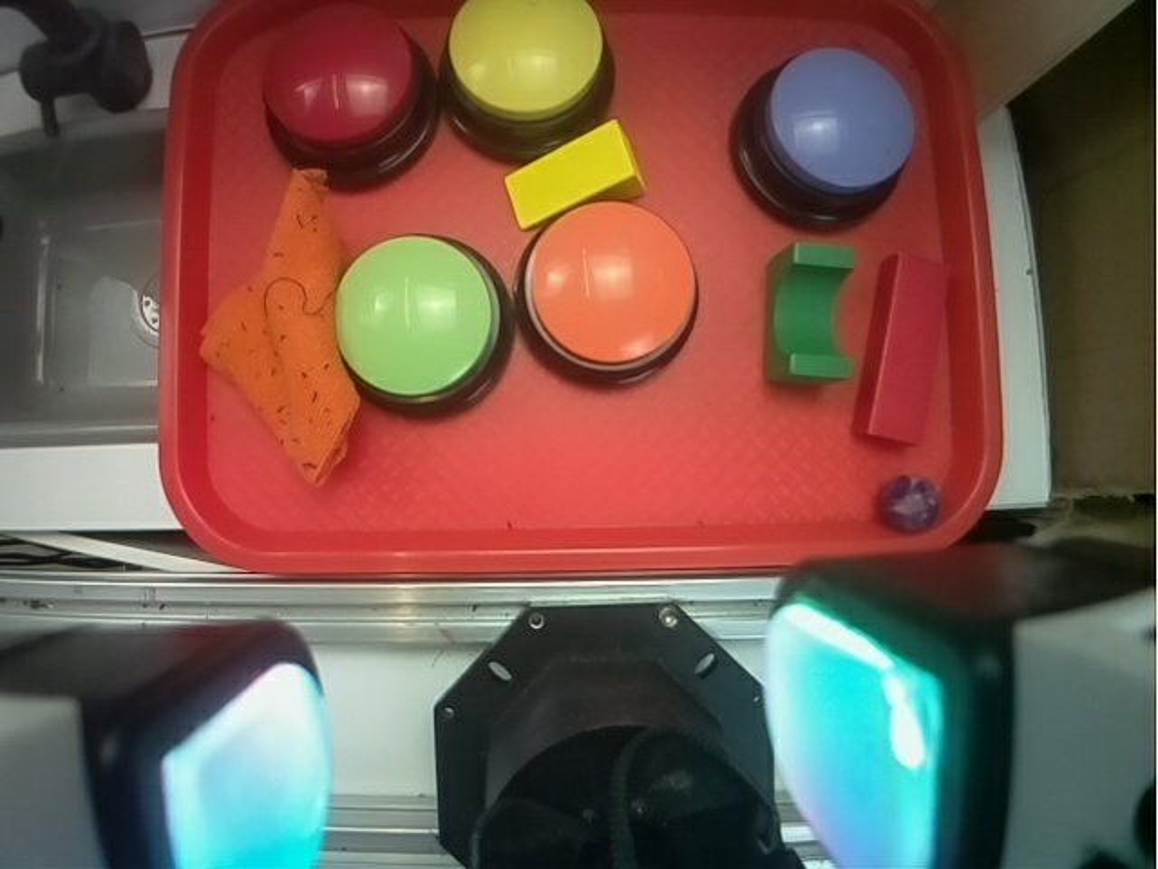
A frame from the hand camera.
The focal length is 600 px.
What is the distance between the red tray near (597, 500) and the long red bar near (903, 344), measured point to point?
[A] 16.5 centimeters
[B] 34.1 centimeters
[A]
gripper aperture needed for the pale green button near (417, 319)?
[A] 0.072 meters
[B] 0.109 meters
[A]
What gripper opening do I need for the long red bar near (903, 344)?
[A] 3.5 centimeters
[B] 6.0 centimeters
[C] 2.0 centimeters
[A]
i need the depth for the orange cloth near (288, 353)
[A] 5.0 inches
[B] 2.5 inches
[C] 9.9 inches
[C]
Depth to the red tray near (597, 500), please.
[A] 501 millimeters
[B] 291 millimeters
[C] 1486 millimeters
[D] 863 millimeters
[B]
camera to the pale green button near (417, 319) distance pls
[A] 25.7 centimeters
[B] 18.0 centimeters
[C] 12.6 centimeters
[A]
